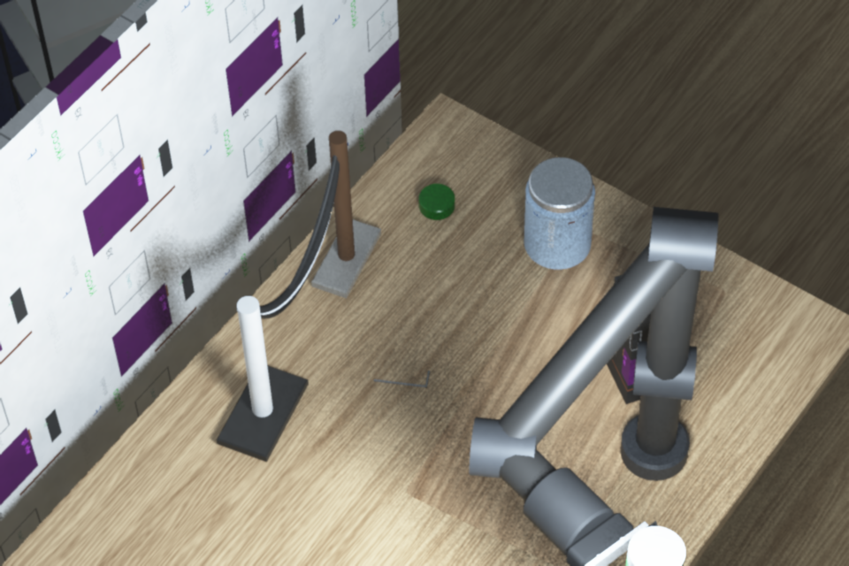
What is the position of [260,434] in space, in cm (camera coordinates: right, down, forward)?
(-20.7, 19.1, 282.7)

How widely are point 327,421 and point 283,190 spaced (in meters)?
0.39

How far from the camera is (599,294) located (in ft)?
9.71

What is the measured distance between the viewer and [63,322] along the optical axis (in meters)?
2.74

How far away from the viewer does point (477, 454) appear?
245.1 centimetres

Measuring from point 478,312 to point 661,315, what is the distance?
0.47m

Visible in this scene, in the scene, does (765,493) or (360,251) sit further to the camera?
(765,493)

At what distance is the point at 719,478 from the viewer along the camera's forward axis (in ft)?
9.18

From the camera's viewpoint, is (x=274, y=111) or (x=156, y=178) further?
(x=274, y=111)

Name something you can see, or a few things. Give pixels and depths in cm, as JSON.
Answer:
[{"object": "jar", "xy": [559, 213], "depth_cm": 288.5}]

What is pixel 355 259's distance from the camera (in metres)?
2.98

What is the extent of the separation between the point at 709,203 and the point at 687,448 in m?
1.13

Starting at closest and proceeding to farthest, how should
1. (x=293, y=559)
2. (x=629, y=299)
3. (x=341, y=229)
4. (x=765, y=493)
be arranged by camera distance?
1. (x=629, y=299)
2. (x=293, y=559)
3. (x=341, y=229)
4. (x=765, y=493)

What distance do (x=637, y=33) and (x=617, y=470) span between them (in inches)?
57.27

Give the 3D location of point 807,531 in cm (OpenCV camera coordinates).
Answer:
(59.5, 38.5, 348.5)

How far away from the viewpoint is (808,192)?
12.680 ft

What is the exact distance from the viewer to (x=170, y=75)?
266.8cm

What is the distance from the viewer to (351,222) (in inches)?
114.97
